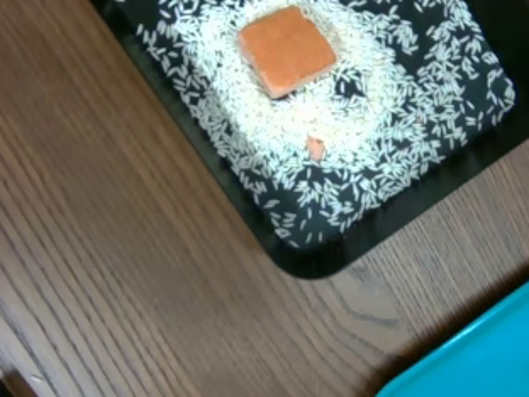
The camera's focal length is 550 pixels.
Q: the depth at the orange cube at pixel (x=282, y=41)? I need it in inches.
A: 11.1 in.
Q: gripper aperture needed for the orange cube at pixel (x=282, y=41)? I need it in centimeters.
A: 3.8 cm.
